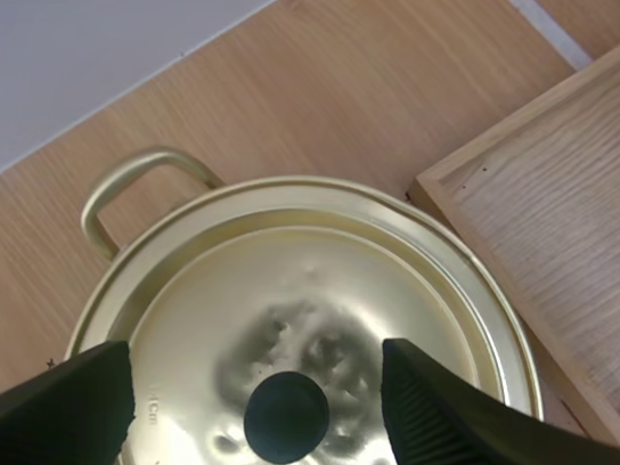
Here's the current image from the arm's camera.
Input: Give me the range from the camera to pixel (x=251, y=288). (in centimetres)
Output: 16.9cm
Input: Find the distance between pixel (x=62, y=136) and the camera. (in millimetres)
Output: 267mm
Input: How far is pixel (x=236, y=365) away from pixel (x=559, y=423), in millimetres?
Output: 167mm
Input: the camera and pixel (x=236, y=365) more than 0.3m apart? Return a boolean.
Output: false
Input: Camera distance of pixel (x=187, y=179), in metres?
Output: 0.257m
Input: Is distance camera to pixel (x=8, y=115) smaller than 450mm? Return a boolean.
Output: true
